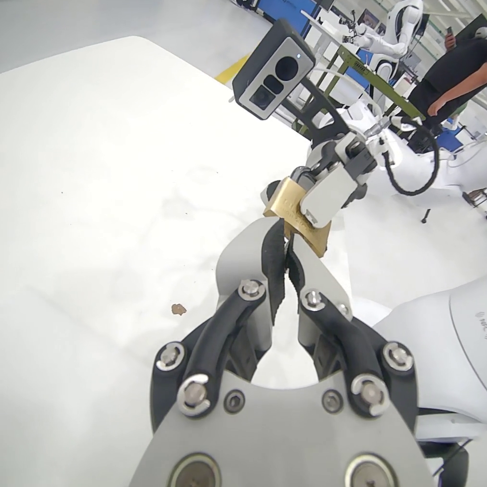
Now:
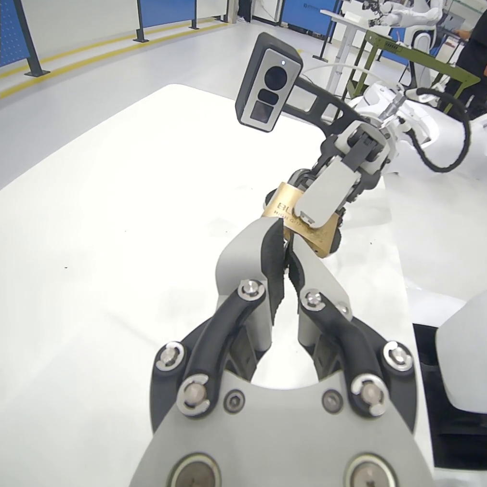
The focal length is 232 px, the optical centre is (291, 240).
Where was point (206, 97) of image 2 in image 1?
[175, 61]
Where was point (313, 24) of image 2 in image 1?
[289, 21]
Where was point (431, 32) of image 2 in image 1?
[394, 64]
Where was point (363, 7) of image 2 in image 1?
[340, 22]
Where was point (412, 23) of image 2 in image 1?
[380, 51]
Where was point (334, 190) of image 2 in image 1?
[336, 195]
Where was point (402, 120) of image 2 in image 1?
[382, 141]
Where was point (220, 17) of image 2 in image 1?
out of view
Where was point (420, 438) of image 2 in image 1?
hidden
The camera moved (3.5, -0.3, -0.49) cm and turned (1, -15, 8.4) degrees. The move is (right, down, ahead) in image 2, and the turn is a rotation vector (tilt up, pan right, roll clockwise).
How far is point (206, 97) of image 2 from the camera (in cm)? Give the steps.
In image 1: (175, 61)
Lens distortion: too large to triangulate
Depth ≈ 58.3 cm
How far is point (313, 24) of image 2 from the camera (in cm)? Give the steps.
In image 1: (289, 21)
Lens distortion: too large to triangulate
Depth ≈ 436.5 cm
